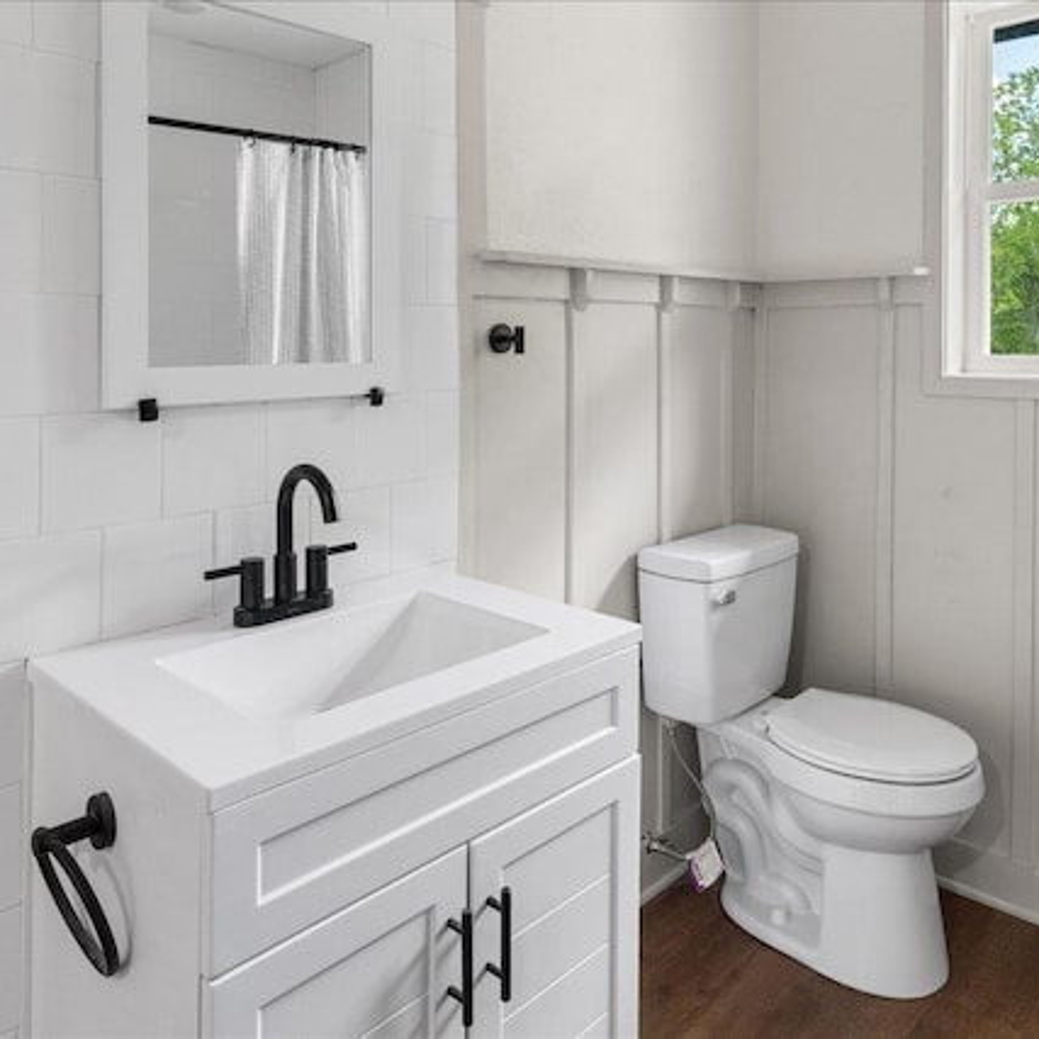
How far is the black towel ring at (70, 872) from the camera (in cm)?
103.0
